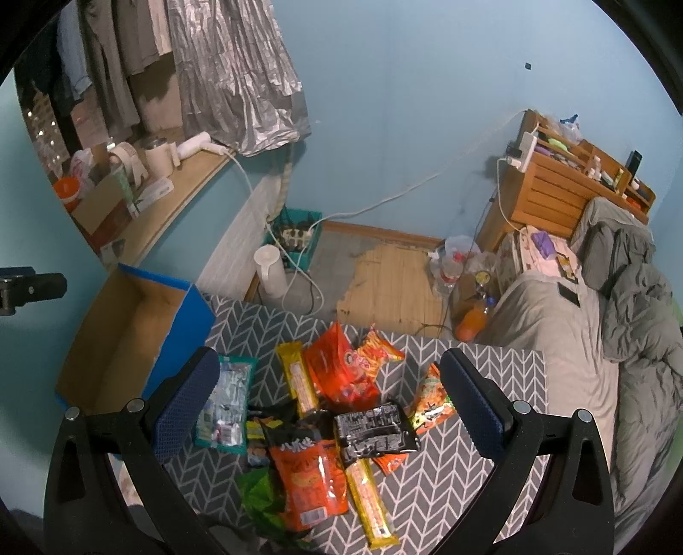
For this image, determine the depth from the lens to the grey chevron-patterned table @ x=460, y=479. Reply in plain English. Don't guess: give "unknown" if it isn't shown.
The depth at the grey chevron-patterned table @ x=460, y=479 is 27.5 cm.
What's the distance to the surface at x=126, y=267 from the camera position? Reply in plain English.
The surface at x=126, y=267 lies at roughly 40.0 cm from the camera.
